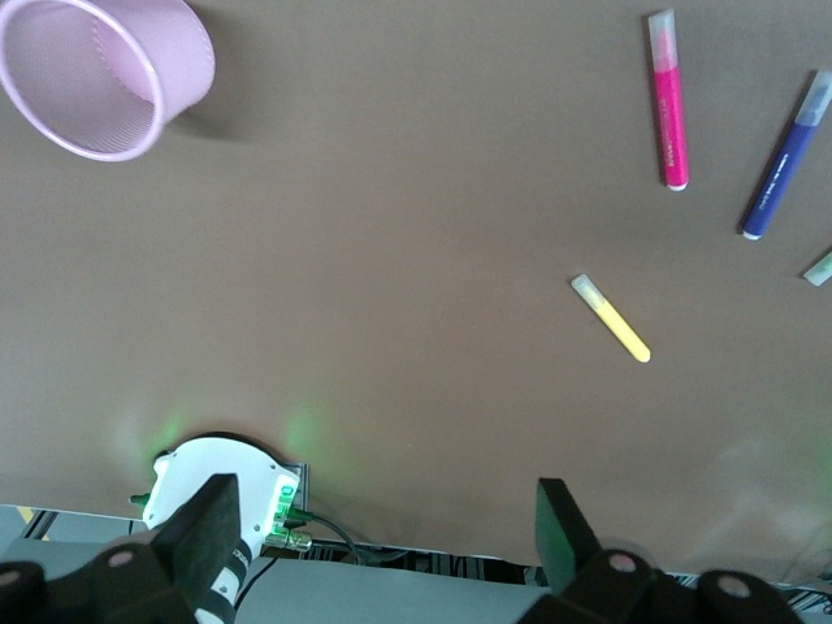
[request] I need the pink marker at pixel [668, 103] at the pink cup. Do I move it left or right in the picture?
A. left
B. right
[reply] A. left
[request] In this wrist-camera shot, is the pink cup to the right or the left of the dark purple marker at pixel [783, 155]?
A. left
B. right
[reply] A. left
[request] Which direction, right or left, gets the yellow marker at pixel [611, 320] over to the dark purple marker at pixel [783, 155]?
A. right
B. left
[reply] A. right
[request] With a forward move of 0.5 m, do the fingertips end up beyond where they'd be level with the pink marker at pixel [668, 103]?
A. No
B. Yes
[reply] B. Yes
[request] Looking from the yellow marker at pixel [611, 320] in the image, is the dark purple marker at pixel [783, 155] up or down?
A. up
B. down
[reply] A. up
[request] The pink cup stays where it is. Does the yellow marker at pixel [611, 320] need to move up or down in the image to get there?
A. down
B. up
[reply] B. up
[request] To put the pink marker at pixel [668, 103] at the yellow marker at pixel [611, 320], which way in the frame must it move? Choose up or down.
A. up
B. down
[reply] B. down
